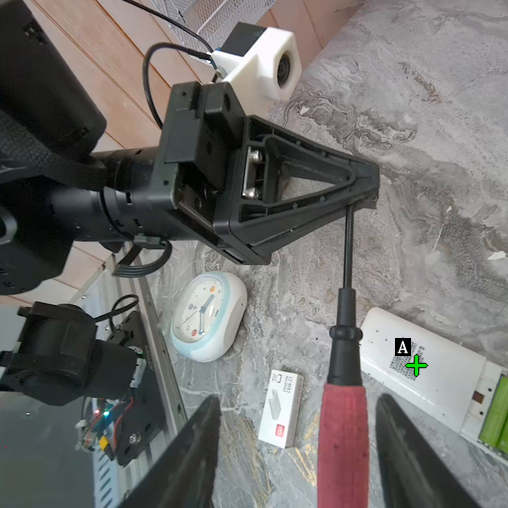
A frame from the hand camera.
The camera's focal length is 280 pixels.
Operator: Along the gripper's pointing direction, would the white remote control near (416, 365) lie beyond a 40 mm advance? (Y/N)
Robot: Y.
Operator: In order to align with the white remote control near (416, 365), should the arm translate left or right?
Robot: Right.
